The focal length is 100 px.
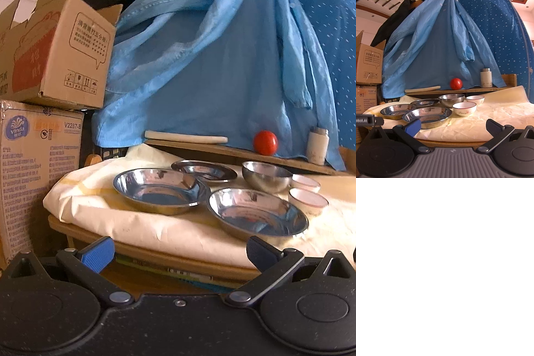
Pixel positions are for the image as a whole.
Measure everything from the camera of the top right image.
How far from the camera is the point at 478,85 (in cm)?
58.9

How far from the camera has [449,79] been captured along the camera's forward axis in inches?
25.03

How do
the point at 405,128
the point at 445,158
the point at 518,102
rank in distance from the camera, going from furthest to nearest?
the point at 518,102 → the point at 405,128 → the point at 445,158

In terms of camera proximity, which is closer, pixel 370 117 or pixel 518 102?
pixel 370 117

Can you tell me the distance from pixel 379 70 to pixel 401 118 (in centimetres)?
32.5

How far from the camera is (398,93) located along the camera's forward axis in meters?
0.616

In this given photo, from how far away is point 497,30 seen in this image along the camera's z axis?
1.684ft

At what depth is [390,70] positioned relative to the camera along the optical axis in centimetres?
49.5

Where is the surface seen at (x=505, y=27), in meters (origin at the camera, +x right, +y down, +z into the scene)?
(0.377, -0.411, 0.486)

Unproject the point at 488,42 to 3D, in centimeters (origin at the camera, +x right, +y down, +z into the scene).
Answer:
(27.0, -30.4, 55.4)

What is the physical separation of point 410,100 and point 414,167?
646 mm

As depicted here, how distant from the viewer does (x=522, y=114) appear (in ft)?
0.851

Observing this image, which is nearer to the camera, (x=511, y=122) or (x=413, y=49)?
(x=511, y=122)

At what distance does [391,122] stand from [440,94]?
14.28 inches

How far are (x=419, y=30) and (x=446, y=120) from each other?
18.98 inches

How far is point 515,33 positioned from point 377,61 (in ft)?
2.775

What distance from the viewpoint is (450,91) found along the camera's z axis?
0.569m

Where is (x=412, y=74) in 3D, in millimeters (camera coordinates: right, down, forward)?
(-219, -101, 658)

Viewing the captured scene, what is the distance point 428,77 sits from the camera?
66.6 centimetres

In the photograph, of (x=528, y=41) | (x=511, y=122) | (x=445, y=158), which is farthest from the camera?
(x=528, y=41)

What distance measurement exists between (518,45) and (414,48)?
63.8 cm

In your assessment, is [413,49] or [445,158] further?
[413,49]

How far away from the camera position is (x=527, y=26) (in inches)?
58.73
